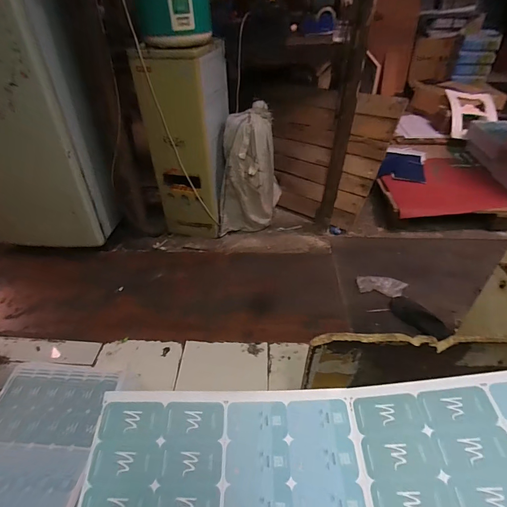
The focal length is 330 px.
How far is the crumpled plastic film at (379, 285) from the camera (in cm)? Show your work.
Endpoints: (356, 278), (408, 286)
Physical span ≈ 21.9 cm
Span in the image = sqrt((408 - 356)^2 + (286 - 278)^2) = 53 px
Distance = focal length * physical span / span in the image = 330 * 21.9 / 53 = 136.4 cm
